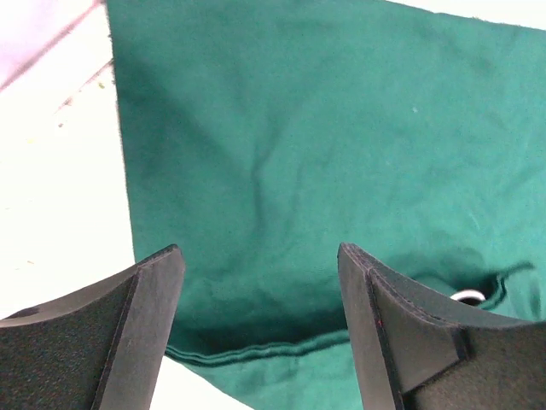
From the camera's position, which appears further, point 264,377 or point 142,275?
point 264,377

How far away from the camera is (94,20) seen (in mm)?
166

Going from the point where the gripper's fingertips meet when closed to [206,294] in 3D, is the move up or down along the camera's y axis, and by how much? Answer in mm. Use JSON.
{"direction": "down", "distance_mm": 38}

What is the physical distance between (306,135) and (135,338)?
15.8cm

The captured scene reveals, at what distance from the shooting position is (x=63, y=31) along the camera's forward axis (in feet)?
0.535

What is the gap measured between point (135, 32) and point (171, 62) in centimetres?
2.0

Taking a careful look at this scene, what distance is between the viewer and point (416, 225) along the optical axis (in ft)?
0.873

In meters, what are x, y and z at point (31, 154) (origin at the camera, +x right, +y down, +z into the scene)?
(-0.130, -0.029, 0.175)

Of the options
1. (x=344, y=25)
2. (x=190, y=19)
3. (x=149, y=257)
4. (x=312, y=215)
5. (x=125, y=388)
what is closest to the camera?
(x=125, y=388)

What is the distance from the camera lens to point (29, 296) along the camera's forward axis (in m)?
0.193

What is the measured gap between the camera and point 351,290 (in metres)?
0.122

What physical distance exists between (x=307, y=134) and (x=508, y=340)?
0.600ft

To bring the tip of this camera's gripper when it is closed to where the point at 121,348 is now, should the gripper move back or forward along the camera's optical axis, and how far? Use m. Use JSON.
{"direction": "back", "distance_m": 0.063}

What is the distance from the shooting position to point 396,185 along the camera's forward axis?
24.9cm

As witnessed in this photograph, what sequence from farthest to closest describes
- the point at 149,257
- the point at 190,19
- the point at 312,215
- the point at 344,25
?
the point at 312,215, the point at 344,25, the point at 190,19, the point at 149,257

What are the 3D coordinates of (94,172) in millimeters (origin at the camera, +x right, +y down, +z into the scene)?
(-102, -21, 186)

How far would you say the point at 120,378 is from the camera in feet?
0.283

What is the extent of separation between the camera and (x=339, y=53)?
8.06 inches

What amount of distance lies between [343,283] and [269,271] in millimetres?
101

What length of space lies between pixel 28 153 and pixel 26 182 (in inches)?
0.62

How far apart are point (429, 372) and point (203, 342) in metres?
0.194

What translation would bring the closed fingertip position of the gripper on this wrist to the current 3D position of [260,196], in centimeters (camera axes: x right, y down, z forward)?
(-0.3, -2.7, 6.7)

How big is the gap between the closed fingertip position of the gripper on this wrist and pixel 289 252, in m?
0.087

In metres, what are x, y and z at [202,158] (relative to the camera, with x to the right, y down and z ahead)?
(-0.043, -0.030, 0.195)

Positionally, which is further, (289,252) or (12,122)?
(289,252)

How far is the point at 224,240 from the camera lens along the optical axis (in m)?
0.216

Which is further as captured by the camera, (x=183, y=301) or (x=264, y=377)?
(x=264, y=377)
